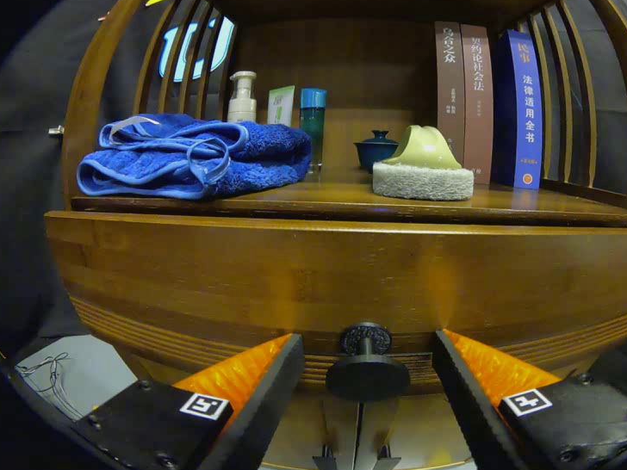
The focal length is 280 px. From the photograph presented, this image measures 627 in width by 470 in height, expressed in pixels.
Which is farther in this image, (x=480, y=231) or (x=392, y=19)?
(x=392, y=19)

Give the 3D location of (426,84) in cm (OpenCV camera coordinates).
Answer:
(19.5, -31.9, 41.7)

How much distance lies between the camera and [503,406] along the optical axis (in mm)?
55

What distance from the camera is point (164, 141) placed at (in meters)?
0.177

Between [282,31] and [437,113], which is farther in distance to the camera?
[282,31]

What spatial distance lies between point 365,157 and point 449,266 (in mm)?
289

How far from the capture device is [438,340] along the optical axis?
12.6 centimetres

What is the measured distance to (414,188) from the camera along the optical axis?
168 mm

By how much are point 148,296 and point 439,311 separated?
0.582 ft

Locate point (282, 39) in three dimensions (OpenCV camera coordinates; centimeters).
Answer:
(-8.7, -43.6, 42.4)

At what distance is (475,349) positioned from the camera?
0.104 m

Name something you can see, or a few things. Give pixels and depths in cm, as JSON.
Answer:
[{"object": "dark round knob", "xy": [367, 369], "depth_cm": 11.1}, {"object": "drawer", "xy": [360, 283], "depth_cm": 13.4}, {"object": "desk", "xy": [344, 202], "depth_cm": 15.4}]

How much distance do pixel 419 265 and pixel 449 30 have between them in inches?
14.77

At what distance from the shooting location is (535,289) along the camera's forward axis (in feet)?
0.393

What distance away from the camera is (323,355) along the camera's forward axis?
0.149 metres

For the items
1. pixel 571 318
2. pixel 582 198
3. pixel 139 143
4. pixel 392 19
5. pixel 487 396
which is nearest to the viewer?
pixel 487 396

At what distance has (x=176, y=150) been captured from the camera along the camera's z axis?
0.170 meters

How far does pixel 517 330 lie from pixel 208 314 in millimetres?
185
